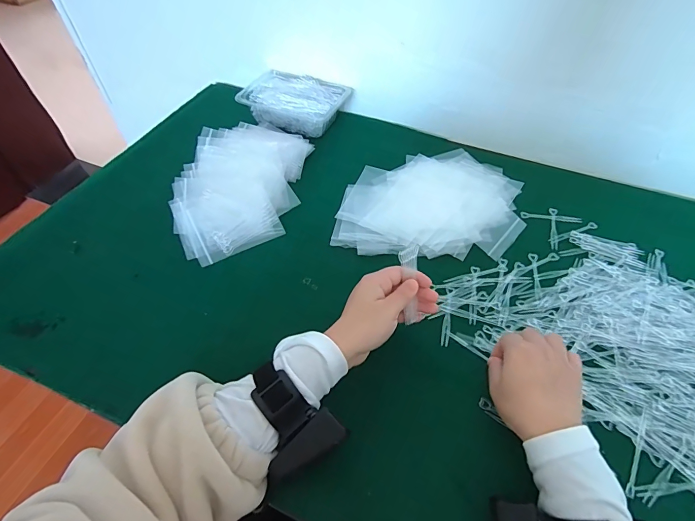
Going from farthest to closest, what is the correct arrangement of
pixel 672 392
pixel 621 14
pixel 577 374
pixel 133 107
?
1. pixel 133 107
2. pixel 621 14
3. pixel 672 392
4. pixel 577 374

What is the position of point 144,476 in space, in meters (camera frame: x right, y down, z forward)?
(-0.152, 0.162, 0.281)

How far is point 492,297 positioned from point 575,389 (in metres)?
0.151

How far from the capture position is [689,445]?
1.181 feet

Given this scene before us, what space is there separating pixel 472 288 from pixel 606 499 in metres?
0.247

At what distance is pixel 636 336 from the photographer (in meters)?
0.425

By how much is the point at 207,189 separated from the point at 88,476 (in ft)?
1.187

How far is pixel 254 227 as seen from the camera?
1.710 feet

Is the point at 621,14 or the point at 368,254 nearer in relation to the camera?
the point at 368,254

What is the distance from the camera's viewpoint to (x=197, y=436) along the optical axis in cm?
29.7

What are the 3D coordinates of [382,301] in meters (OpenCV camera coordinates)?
(0.034, 0.040, 0.368)

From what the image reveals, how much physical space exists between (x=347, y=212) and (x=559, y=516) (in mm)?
409

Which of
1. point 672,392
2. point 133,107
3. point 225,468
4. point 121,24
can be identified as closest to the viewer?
point 225,468

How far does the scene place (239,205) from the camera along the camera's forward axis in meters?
0.529

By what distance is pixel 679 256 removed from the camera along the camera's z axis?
512mm

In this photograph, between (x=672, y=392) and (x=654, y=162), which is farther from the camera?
(x=654, y=162)

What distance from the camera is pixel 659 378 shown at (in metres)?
0.401

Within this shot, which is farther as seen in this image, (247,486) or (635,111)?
(635,111)

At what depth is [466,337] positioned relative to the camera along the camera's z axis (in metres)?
0.433

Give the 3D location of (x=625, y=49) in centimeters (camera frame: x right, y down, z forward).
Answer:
(41.2, -31.3, 55.7)

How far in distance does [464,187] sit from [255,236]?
31.2cm

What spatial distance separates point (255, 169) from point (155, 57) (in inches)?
24.45

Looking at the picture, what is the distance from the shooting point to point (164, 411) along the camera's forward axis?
310 millimetres
